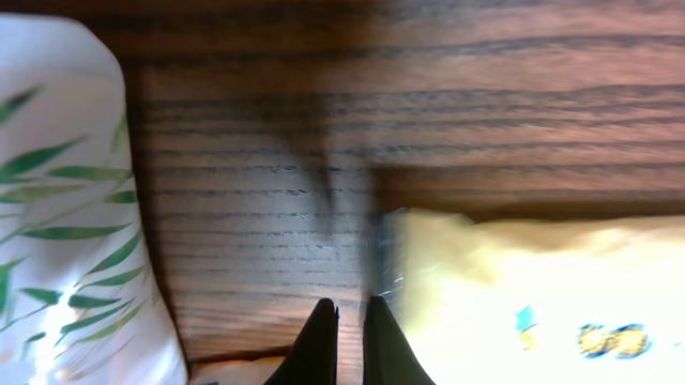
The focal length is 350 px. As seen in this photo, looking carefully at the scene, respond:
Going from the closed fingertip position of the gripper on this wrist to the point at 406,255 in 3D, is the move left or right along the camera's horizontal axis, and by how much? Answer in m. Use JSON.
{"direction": "right", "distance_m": 0.019}

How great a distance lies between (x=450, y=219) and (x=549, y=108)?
3.7cm

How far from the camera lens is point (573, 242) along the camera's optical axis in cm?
9.3

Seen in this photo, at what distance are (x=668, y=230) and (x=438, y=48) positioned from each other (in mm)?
85

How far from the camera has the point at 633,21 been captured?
0.226ft

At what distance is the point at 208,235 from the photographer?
10.2 cm

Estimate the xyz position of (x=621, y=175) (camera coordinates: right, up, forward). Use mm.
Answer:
(75, 5, 93)

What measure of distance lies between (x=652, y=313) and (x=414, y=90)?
0.324 feet

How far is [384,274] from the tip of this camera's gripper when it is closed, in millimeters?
26

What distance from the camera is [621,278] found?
95 mm

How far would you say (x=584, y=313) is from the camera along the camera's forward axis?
0.333ft

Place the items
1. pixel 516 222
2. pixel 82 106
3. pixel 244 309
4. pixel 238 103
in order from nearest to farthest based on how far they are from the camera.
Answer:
pixel 82 106
pixel 238 103
pixel 516 222
pixel 244 309

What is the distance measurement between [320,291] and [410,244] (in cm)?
3.9

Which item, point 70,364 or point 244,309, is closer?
point 70,364

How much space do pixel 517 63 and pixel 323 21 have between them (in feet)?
0.136

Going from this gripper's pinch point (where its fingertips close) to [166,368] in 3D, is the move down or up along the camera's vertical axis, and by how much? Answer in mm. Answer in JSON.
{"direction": "down", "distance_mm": 27}

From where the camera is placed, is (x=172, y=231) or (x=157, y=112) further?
(x=172, y=231)

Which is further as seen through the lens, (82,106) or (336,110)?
(336,110)

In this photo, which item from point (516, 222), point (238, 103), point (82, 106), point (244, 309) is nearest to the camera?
point (82, 106)

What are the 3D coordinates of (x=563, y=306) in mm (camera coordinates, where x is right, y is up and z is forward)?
(64, -33, 100)

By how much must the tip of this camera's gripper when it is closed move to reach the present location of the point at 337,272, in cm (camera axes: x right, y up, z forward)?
(-0.1, 0.8, 1.9)

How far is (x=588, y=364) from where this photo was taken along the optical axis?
11.3cm

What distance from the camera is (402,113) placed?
0.080 metres

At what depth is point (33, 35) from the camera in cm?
5.3

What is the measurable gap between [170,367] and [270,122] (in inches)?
3.94

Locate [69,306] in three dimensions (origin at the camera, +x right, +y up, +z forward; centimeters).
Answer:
(-5.1, -2.1, 6.4)

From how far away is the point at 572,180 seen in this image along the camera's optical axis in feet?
0.306
